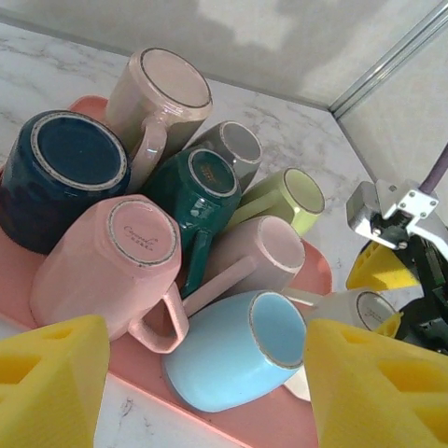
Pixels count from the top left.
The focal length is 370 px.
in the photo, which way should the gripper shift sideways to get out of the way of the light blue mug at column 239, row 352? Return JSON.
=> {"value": "left"}
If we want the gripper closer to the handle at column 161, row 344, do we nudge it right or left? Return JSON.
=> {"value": "left"}
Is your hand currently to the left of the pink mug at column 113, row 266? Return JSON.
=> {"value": false}
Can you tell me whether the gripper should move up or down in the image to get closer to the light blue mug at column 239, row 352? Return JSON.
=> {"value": "down"}
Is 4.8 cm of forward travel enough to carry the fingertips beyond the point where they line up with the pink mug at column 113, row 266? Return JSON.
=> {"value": false}
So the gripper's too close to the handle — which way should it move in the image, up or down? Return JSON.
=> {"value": "up"}
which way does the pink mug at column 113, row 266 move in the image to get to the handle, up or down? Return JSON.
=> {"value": "down"}
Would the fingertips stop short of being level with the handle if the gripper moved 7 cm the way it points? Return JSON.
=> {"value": true}
